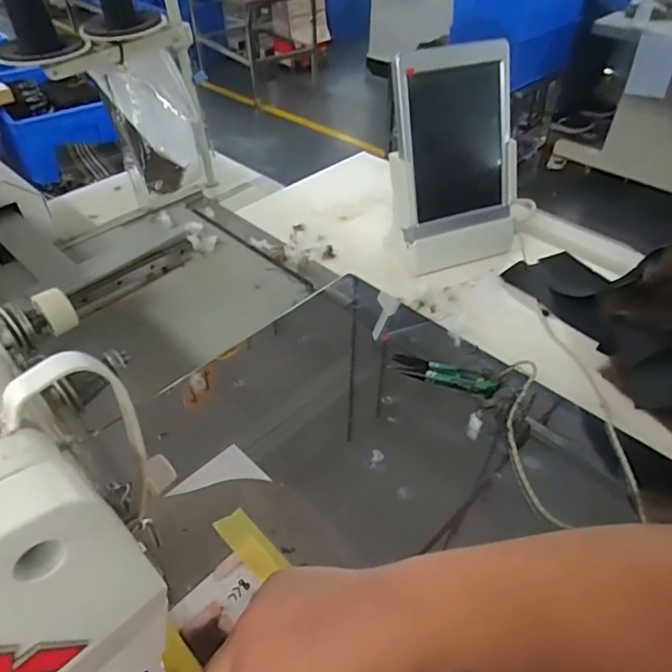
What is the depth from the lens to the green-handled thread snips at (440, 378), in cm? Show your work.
Opposite edges: (392, 360), (499, 390)
Real span across the view ≈ 11.2 cm
Span in the image = √((499 − 392)² + (390 − 360)²) = 111 px
Focal length ≈ 520 px
Depth = focal length × real span ÷ span in the image = 520 × 11.2 ÷ 111 = 52.5 cm
